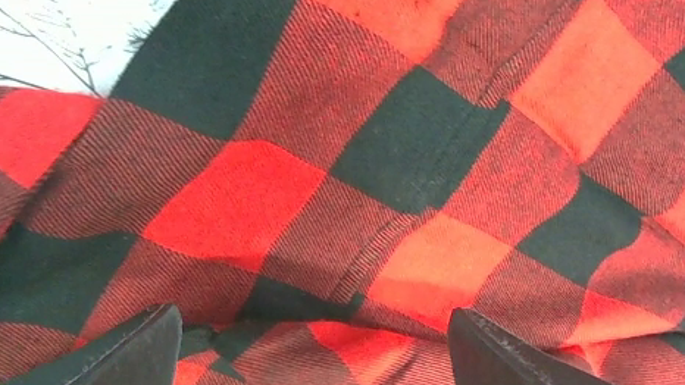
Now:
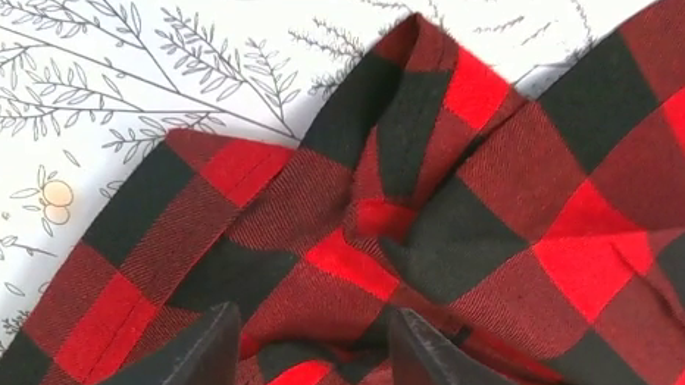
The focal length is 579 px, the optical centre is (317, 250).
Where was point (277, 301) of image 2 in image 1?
[118, 297]
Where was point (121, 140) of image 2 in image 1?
out of view
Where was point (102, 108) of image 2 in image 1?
out of view
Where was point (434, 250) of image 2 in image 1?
moved
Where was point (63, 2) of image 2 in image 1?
out of view
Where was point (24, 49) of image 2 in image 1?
out of view
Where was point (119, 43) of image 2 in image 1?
out of view
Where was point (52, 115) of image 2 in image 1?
out of view
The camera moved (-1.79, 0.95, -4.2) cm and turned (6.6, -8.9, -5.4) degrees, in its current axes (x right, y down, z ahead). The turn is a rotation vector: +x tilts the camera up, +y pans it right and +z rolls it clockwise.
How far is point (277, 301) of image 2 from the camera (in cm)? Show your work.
In image 1: (118, 297)
Lens distortion: small
With the camera's turn undone = (118, 297) rotated by (-6.6, 8.9, 5.4) degrees = (206, 347)
Shift in x = 206 − 277 = -71 px
Pixels from centre = 206 − 317 = -111 px
Depth = (focal length × move right − pixels from centre × move ahead) / shift = (579 × (-1.79) − (-111) × (-4.2)) / (-71) = (-1036.41 − 466.2) / (-71) = -1502.61 / (-71) = 21.2 cm
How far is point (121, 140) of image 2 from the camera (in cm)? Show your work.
In image 1: out of view, so can't triangulate
Estimated depth ≈ 19.3 cm
